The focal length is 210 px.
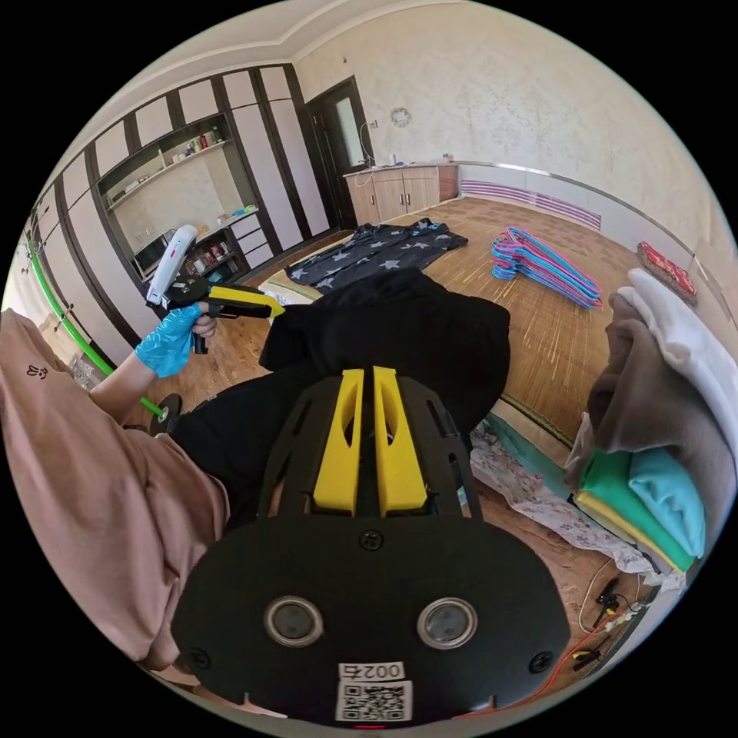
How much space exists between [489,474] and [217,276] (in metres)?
3.332

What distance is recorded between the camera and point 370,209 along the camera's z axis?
1925 millimetres

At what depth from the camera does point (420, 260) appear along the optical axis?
25.15 inches

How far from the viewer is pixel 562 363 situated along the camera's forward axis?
12.71 inches

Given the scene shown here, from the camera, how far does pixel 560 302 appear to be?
431mm

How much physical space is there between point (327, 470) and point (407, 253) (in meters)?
0.789

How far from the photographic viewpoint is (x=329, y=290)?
597 millimetres

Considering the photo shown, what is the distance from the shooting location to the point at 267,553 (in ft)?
0.126

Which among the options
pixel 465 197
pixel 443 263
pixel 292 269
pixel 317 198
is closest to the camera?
pixel 443 263

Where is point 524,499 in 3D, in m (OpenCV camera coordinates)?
(0.331, 0.275, 0.346)

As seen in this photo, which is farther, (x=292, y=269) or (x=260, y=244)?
(x=260, y=244)

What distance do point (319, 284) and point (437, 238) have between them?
523 mm

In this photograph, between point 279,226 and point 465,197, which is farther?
point 279,226

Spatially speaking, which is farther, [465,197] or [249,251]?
[249,251]

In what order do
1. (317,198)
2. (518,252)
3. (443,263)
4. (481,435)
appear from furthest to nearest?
(317,198)
(443,263)
(518,252)
(481,435)

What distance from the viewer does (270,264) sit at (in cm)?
256.9

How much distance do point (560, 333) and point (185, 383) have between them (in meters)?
2.237

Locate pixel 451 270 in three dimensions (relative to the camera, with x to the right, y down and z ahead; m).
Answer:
(0.239, -0.308, 0.580)

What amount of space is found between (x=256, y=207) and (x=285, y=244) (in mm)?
676

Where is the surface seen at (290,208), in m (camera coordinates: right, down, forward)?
(-1.122, -2.232, 2.313)

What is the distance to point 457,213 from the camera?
108.9cm

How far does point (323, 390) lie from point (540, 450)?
0.328 meters

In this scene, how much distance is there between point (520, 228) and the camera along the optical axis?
838mm
